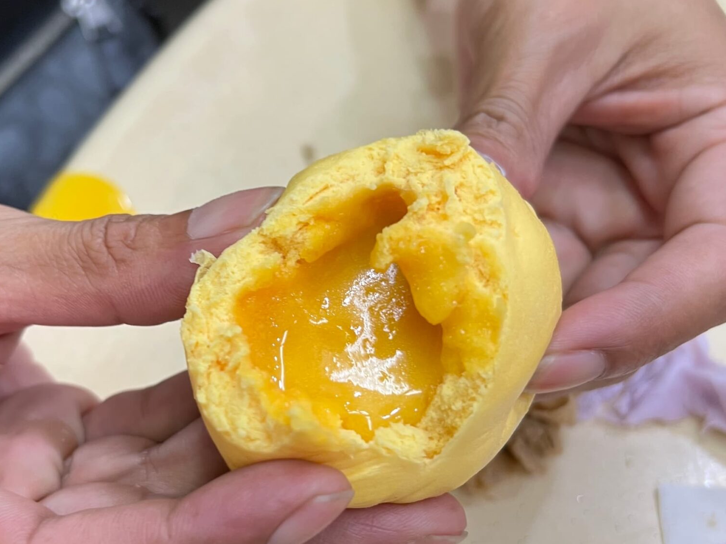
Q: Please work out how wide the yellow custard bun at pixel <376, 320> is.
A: 6.7 centimetres
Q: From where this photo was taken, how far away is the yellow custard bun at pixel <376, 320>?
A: 19.0 centimetres
